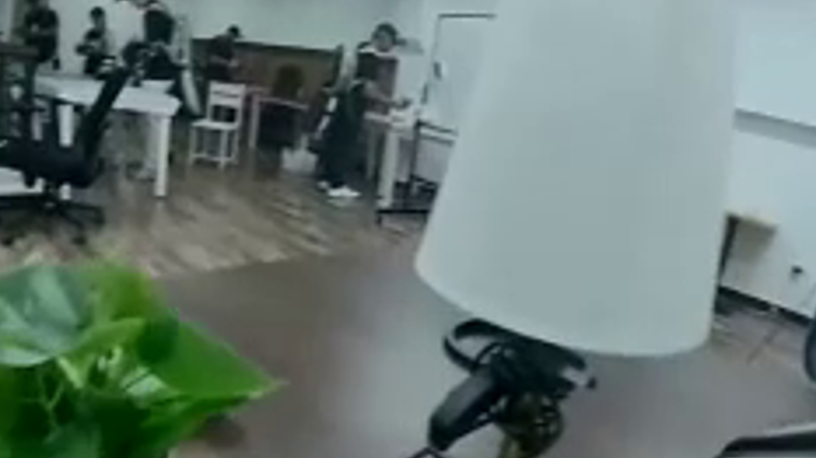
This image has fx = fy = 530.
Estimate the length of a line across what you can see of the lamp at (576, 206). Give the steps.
Actual size ≈ 12.8 cm
Endpoints: (442, 187), (722, 227)
Size in pixels = √((722 − 442)² + (227 − 187)²) = 283 px
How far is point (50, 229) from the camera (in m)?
2.582
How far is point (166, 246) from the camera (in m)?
2.717
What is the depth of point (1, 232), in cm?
236.9
